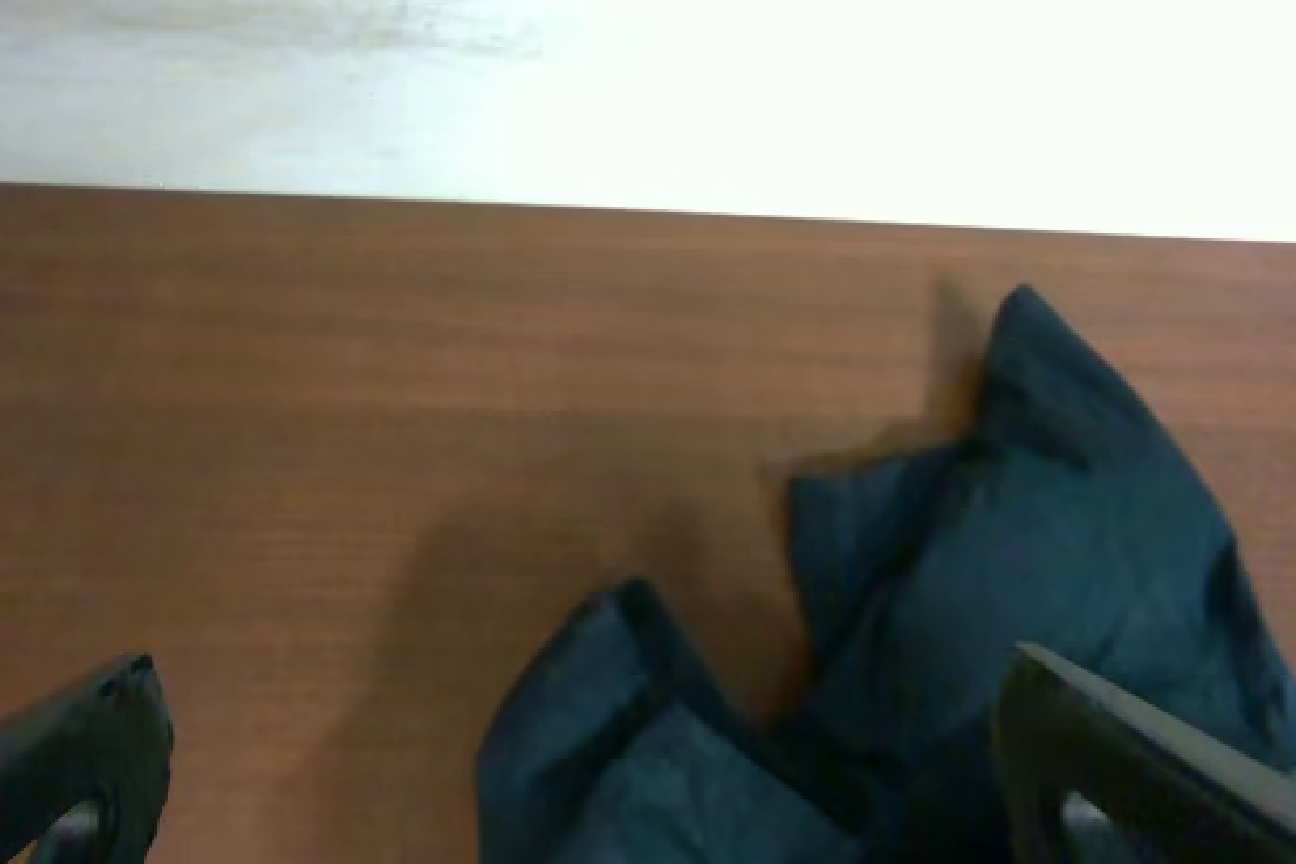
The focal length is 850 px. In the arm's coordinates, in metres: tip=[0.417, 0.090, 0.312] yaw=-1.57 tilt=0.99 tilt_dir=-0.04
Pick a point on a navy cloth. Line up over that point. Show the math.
Navy cloth: at (1040, 535)
Spot straight below the gripper: (525, 838)
Error right in the picture ≈ 0.254 m
Error up in the picture ≈ 0.139 m
Picture right, in the arm's axes = (cos(yaw), sin(yaw)) = (cos(-1.57), sin(-1.57)) = (0.001, -1.000)
Picture up, in the arm's axes = (-sin(yaw), cos(yaw)) = (1.000, 0.001)
Move = error right * picture right + error up * picture up = 0.254 * (0.001, -1.000) + 0.139 * (1.000, 0.001) = (0.139, -0.254) m
Target = tip + move = (0.417, 0.090) + (0.139, -0.254) = (0.556, -0.164) m
Distance to move = sqrt(0.139^2 + (-0.254)^2) = 0.290 m
Lined up already (within 0.02 m)? 0.290 >= 0.02, so no
